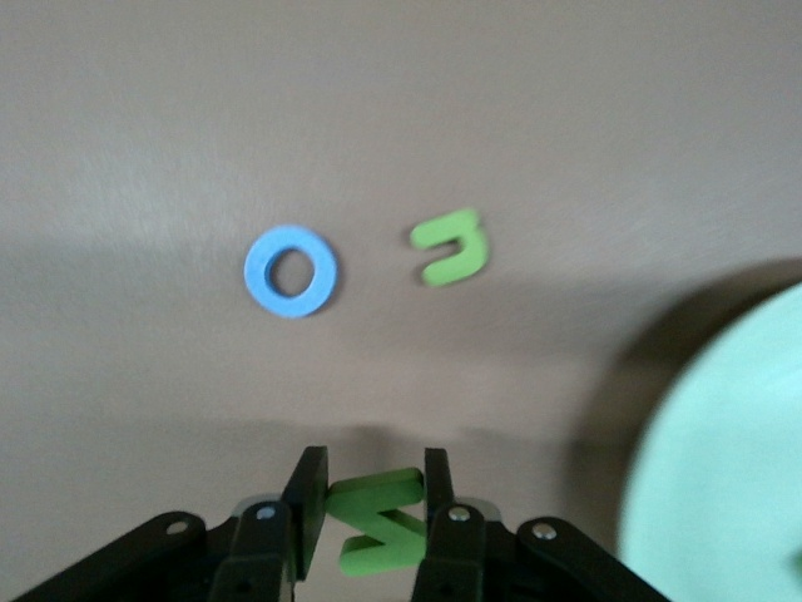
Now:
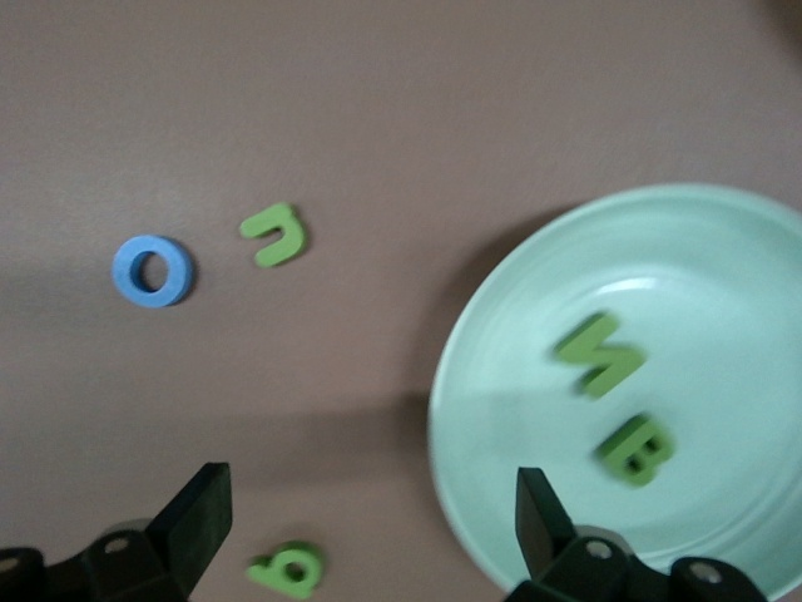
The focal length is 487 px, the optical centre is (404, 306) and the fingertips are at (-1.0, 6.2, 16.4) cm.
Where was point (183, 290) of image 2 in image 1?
[327, 300]
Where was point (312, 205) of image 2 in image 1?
[499, 218]
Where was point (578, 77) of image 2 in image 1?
out of view
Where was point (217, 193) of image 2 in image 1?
[385, 190]
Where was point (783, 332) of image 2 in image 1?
out of view
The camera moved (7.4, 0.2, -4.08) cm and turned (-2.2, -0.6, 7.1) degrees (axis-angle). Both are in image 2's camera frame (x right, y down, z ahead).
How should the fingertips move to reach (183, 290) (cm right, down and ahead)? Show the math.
Same point in image 1: (327, 300)
Lens distortion: small
Corrected for the turn = (327, 300) rotated by (2.2, 0.6, -7.1) degrees = (331, 291)
Shift in x = 331 - 183 = 148 px
Pixels from centre = 331 - 404 = -73 px
Depth = (focal length · move right - pixels from centre · move ahead) / shift = (487 · 7.4 - (-73) · (-4.08)) / 148 = (3603.8 - 297.84) / 148 = 3305.96 / 148 = 22.3 cm
Right of the camera = (x - centre x) · depth / focal length = (183 - 404) · 22.3 / 487 = -10.1 cm
Down from the camera = (y - centre y) · depth / focal length = (290 - 306) · 22.3 / 487 = -0.7 cm
Offset = (right, down, depth) - fingertips = (-10.1, -0.7, 22.3) - (-1.0, 6.2, 16.4) = (-9.1, -6.9, 5.9) cm
Is that point where the fingertips would close? no
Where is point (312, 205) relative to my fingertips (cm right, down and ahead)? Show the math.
Same point in image 1: (499, 218)
Lens distortion: small
Corrected for the turn = (499, 218) rotated by (2.2, 0.6, -7.1) degrees = (492, 187)
Shift in x = 492 - 312 = 180 px
Pixels from centre = 492 - 404 = 88 px
Depth = (focal length · move right - pixels from centre · move ahead) / shift = (487 · 7.4 - 88 · (-4.08)) / 180 = (3603.8 - (-359.04)) / 180 = 3962.84 / 180 = 22.0 cm
Right of the camera = (x - centre x) · depth / focal length = (312 - 404) · 22.0 / 487 = -4.2 cm
Down from the camera = (y - centre y) · depth / focal length = (205 - 306) · 22.0 / 487 = -4.6 cm
Offset = (right, down, depth) - fingertips = (-4.2, -4.6, 22.0) - (-1.0, 6.2, 16.4) = (-3.2, -10.8, 5.6) cm
Is that point where the fingertips would close? no
